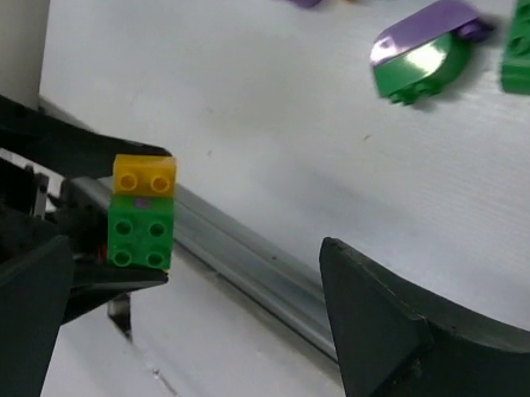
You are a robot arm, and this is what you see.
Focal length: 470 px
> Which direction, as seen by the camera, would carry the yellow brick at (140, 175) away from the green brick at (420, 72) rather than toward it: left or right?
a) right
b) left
b
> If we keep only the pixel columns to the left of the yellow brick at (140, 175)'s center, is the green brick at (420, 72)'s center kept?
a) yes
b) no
b
